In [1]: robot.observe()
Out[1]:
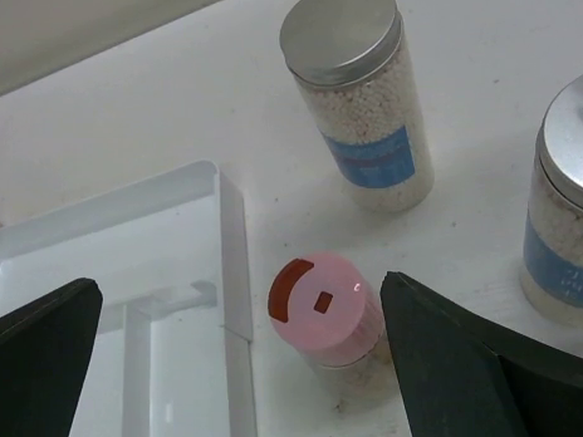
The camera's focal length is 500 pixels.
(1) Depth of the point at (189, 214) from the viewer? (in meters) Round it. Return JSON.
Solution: {"value_m": 0.41}
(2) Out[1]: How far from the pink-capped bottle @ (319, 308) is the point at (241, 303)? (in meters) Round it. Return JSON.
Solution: {"value_m": 0.13}
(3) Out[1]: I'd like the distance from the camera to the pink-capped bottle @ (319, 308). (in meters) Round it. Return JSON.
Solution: {"value_m": 0.22}
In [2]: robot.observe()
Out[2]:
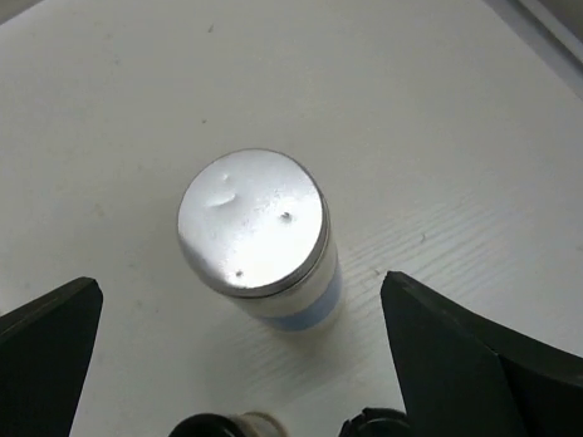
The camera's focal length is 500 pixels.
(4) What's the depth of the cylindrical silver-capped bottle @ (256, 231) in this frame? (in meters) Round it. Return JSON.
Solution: {"value_m": 0.18}
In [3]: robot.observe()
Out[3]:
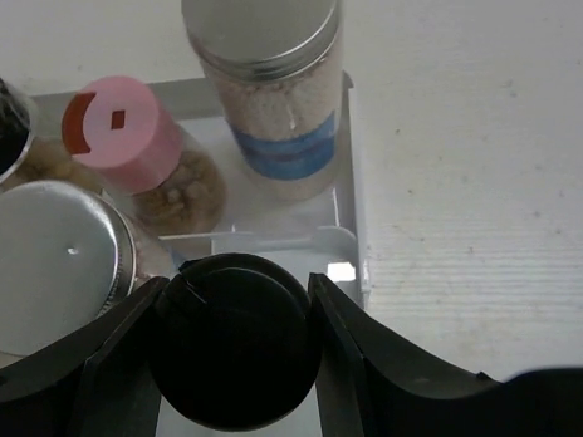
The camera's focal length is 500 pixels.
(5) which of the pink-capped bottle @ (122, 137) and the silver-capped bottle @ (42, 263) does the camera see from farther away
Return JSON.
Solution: {"value": "pink-capped bottle"}
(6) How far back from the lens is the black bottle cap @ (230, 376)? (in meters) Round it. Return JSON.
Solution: {"value_m": 0.11}
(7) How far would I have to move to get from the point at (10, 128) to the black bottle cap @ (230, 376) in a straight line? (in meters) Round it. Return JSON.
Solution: {"value_m": 0.19}
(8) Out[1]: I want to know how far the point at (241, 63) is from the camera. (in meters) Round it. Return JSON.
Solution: {"value_m": 0.47}
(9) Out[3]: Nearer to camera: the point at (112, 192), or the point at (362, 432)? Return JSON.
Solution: {"value": "point at (362, 432)"}
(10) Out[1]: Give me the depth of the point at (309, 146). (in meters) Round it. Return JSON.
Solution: {"value_m": 0.40}
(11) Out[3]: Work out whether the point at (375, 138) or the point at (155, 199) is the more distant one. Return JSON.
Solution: {"value": "point at (375, 138)"}
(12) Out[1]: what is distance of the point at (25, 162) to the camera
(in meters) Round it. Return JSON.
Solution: {"value_m": 0.53}
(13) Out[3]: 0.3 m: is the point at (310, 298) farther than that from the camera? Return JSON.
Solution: {"value": false}
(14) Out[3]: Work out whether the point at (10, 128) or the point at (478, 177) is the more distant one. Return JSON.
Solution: {"value": "point at (478, 177)"}
